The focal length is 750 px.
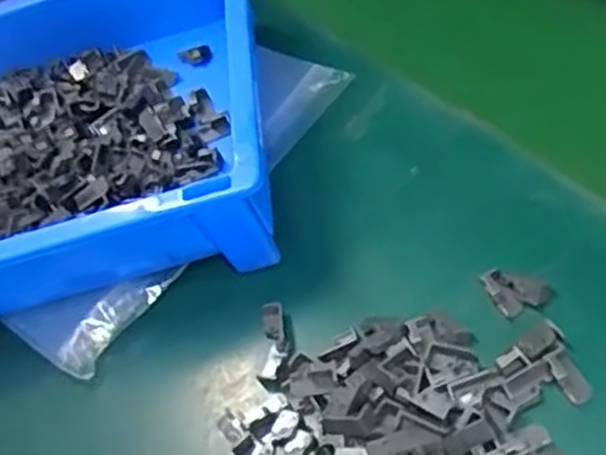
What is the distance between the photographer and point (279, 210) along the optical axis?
0.409 meters

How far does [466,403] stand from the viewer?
12.34 inches

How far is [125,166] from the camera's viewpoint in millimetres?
422

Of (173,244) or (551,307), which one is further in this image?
(173,244)

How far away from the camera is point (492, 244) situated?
35.9 cm

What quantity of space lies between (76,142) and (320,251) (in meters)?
0.155

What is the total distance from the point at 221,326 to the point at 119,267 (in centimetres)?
6.4

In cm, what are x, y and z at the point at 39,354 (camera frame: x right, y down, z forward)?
(-13.3, 6.4, 39.2)

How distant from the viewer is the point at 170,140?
432 millimetres

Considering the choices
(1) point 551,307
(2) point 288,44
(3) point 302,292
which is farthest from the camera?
(2) point 288,44

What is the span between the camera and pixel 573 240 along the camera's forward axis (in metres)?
0.349

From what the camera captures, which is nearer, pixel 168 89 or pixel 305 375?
pixel 305 375

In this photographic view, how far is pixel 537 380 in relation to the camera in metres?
0.312

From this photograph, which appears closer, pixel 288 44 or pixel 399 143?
pixel 399 143

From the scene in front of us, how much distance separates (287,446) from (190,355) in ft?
0.262

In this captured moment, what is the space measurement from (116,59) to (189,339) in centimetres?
20.3

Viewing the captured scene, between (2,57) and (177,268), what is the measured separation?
212 millimetres

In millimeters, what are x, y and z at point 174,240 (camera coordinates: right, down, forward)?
(-62, 6, 371)

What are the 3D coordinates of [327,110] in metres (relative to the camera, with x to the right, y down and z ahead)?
(0.015, -0.069, 0.437)

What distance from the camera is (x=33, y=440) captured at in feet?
1.224

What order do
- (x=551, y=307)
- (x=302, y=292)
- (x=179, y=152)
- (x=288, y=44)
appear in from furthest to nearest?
(x=288, y=44), (x=179, y=152), (x=302, y=292), (x=551, y=307)

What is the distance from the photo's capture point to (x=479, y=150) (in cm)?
40.0

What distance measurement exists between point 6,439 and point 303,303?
0.158 meters
